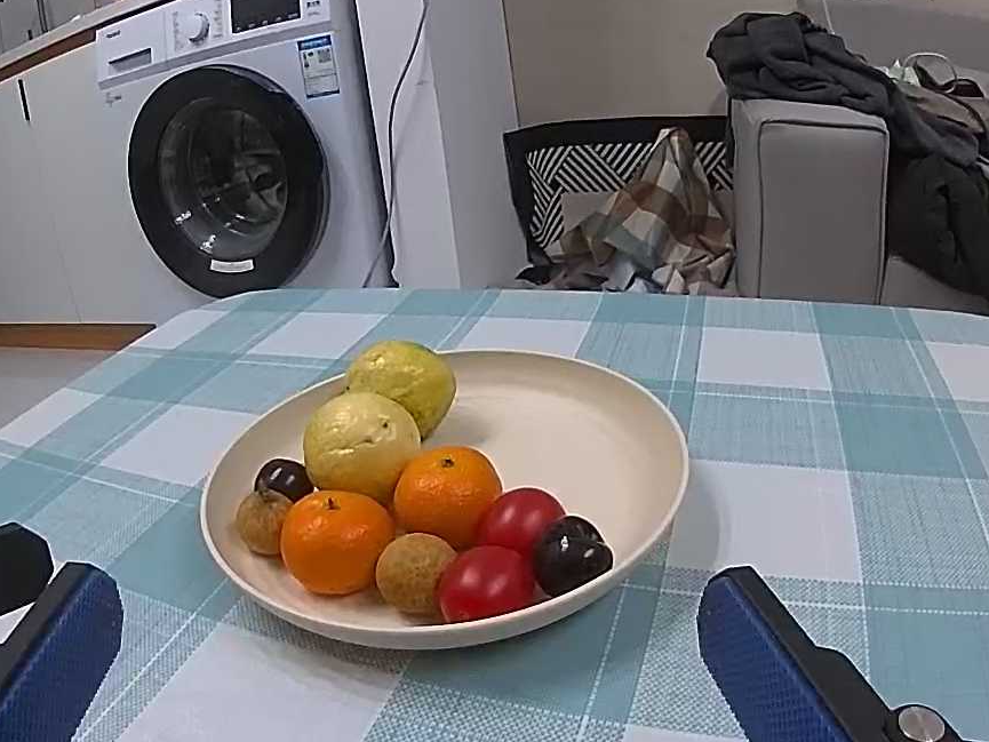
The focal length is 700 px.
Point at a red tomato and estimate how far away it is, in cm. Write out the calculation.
Position in the image: (488, 579)
Edges: (437, 593), (529, 570)
Size in pixels = sqrt((529 - 437)^2 + (593 - 570)^2) = 95 px
Physical size: about 2.9 cm
Depth = focal length * physical size / size in pixels = 700 * 2.9 / 95 = 21.4 cm
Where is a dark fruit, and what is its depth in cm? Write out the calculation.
Position in the image: (571, 552)
Edges: (533, 572), (600, 536)
Size in pixels = sqrt((600 - 533)^2 + (572 - 536)^2) = 76 px
Physical size: about 2.4 cm
Depth = focal length * physical size / size in pixels = 700 * 2.4 / 76 = 22.1 cm
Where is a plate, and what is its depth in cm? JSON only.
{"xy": [571, 429], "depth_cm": 32.2}
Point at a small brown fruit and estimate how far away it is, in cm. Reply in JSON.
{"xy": [412, 563], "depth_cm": 22.4}
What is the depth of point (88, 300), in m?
1.759
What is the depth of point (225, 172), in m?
1.501
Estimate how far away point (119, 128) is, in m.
1.347
